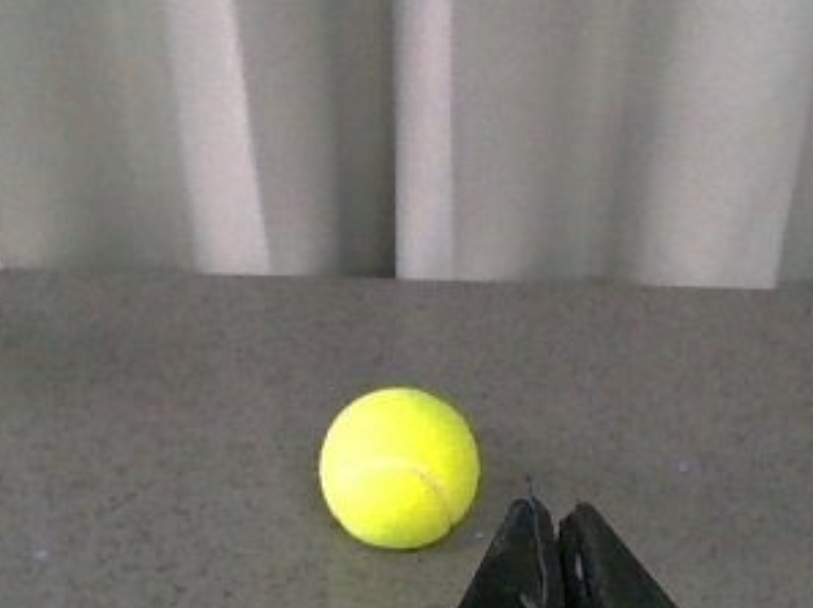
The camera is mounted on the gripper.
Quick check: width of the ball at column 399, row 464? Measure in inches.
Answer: It measures about 2.6in.
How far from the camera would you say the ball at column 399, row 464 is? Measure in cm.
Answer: The camera is 43.8cm from the ball at column 399, row 464.
